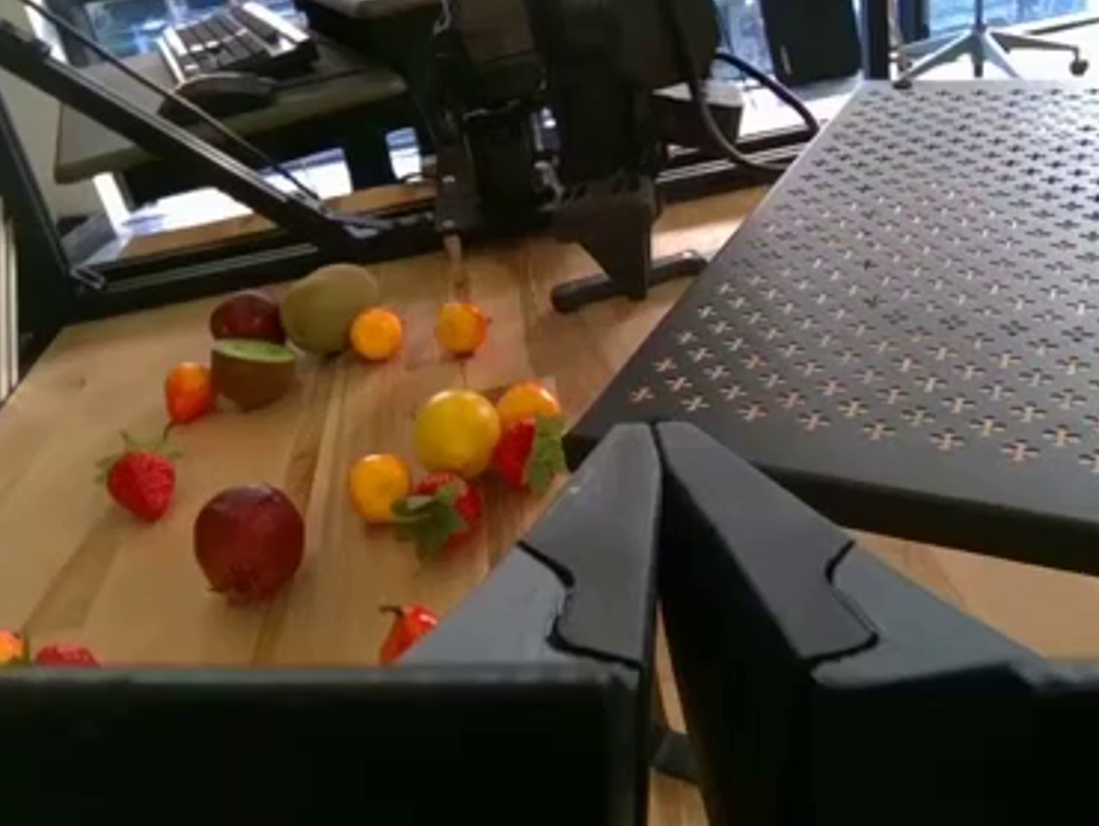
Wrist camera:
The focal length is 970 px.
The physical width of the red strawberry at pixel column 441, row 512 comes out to 0.034m.
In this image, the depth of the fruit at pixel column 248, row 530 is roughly 0.406m.
